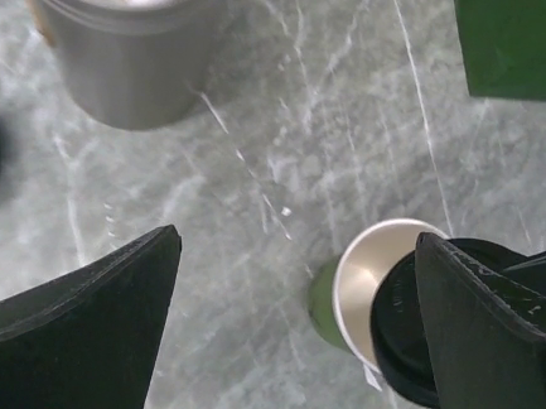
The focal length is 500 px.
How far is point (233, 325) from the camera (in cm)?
35.0
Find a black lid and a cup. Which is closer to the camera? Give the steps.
Black lid: pixel (396, 323), depth ~ 24.3 cm
Cup: pixel (133, 62), depth ~ 26.9 cm
Compare the depths: 24.3 < 26.9
Closer: black lid
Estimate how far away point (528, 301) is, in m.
0.09
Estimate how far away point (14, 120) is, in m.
0.34
